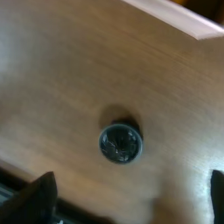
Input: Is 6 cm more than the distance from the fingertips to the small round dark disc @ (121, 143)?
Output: no
